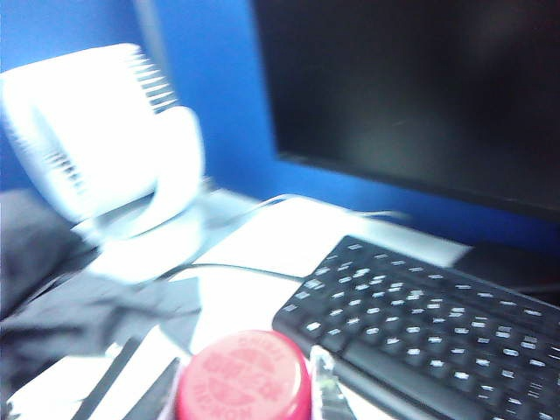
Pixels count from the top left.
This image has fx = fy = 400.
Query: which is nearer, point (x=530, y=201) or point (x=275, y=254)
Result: point (x=530, y=201)
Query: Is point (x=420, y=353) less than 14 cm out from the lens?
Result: no
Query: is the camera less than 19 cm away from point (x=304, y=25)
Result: no
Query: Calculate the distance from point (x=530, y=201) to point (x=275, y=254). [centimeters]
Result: approximately 28.8 cm
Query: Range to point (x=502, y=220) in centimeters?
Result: approximately 44.7 cm
